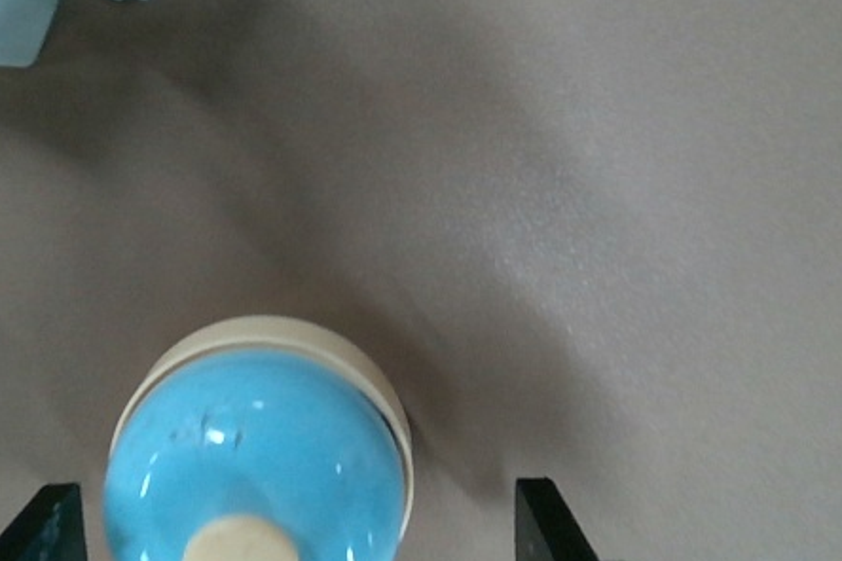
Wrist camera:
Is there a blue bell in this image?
Yes
